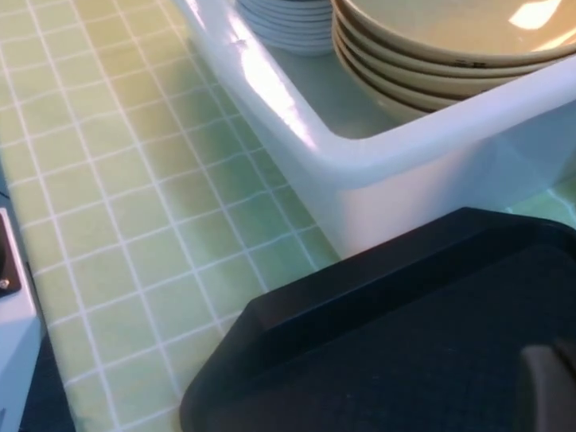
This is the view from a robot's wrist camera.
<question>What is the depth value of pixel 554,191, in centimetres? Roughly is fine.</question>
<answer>54</answer>
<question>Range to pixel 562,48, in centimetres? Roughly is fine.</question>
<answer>45</answer>
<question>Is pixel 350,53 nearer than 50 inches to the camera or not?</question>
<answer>Yes</answer>
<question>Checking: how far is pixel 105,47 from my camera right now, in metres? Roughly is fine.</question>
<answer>0.74</answer>
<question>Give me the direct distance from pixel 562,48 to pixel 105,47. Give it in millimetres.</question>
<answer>460</answer>
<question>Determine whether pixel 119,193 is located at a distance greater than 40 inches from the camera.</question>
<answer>No</answer>
